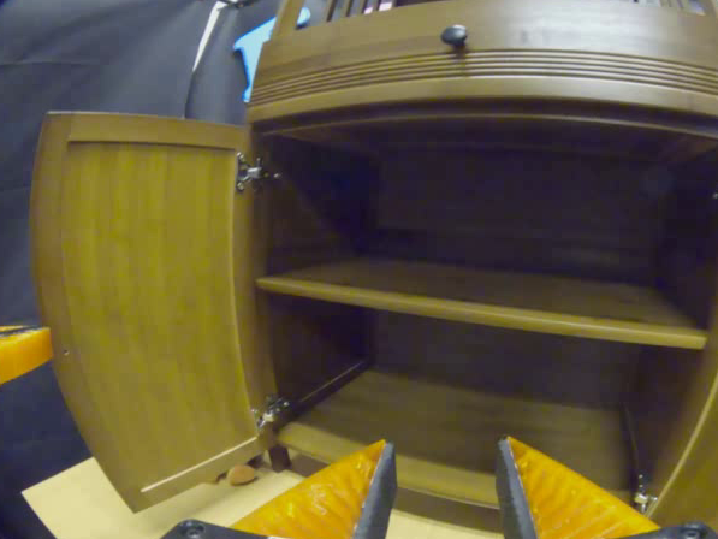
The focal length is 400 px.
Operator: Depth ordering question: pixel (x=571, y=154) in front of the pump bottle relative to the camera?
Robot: No pump bottle in this image.
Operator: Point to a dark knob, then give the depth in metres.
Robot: (x=455, y=35), 0.30m
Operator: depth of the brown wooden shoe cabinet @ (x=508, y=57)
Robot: Around 0.29m.
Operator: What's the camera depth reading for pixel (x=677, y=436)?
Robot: Around 0.26m.
